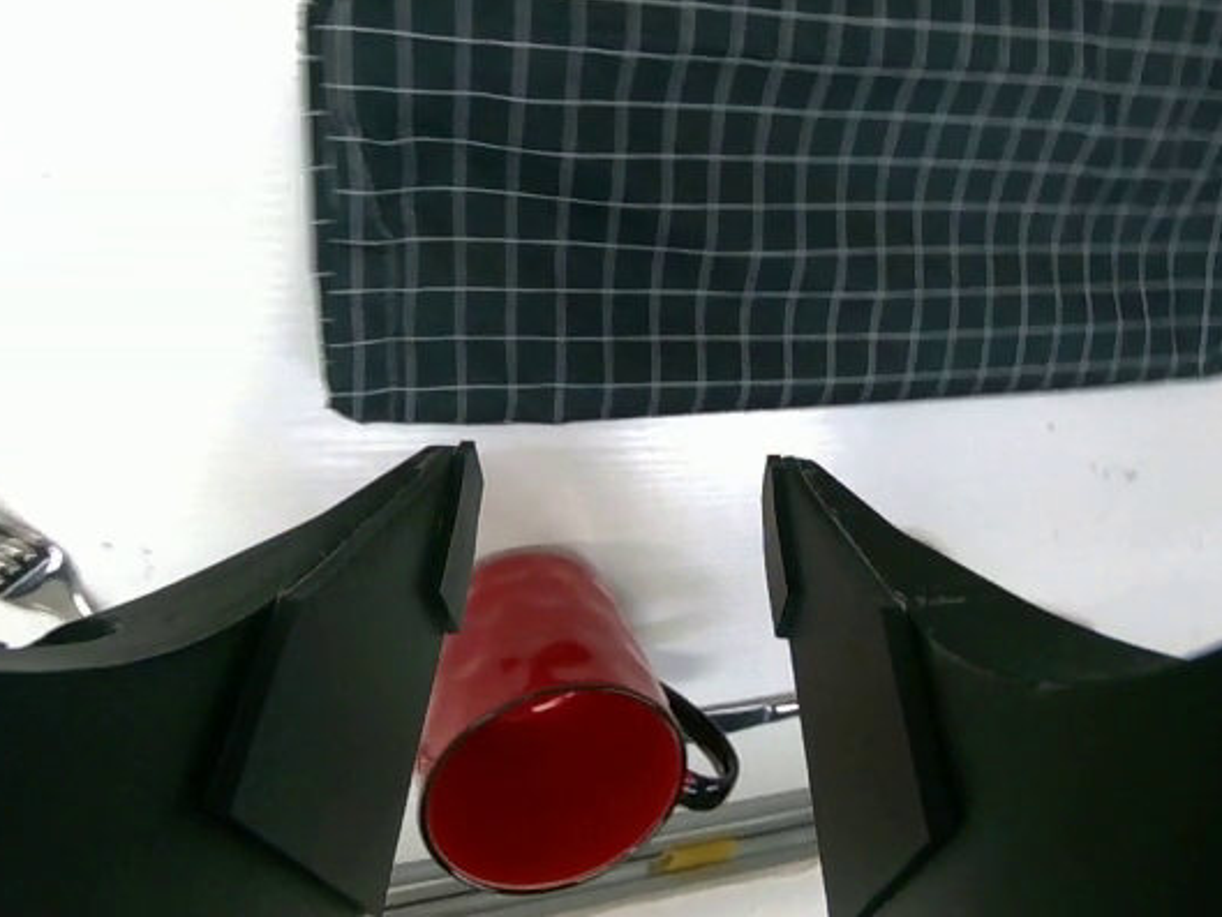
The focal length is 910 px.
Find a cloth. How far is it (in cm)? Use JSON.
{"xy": [710, 107], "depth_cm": 30.3}
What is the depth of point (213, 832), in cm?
7.0
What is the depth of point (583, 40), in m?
0.281
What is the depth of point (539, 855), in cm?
31.5
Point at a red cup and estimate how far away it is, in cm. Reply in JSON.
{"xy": [550, 765], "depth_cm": 35.2}
